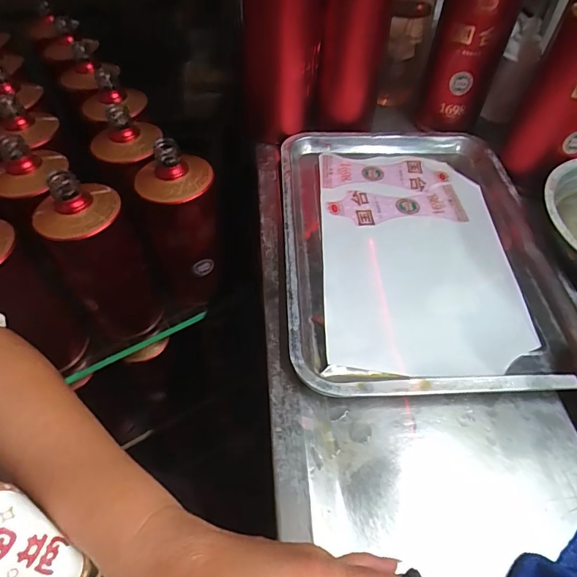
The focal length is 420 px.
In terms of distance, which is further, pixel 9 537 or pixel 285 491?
pixel 285 491

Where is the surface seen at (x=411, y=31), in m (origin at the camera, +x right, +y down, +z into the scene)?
(0.159, -0.331, 0.530)

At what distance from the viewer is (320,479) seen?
0.28m

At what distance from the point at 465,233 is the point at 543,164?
5.14 inches

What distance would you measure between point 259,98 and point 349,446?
0.83 m

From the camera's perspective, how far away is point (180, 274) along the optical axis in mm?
494

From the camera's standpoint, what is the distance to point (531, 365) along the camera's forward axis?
33.9 cm

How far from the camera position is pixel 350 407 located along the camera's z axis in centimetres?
31.7

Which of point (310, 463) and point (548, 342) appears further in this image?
point (548, 342)

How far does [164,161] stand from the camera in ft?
1.39

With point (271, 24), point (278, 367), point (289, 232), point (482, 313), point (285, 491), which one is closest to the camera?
point (285, 491)

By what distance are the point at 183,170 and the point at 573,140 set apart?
15.88 inches

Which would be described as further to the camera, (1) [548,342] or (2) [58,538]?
(1) [548,342]

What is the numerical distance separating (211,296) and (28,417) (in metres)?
0.30

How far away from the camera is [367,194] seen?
475 millimetres

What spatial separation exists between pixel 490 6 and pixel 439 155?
0.524ft

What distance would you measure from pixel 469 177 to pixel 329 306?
263 millimetres

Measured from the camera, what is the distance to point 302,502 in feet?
0.89

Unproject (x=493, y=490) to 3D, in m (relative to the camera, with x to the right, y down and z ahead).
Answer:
(0.142, 0.140, 0.287)

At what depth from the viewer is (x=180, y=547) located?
0.603 ft

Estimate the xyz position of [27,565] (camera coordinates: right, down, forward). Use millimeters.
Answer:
(-122, 130, 200)

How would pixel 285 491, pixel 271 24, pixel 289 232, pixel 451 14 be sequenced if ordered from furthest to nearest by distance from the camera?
pixel 271 24
pixel 451 14
pixel 289 232
pixel 285 491

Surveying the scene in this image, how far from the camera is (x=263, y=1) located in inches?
20.74
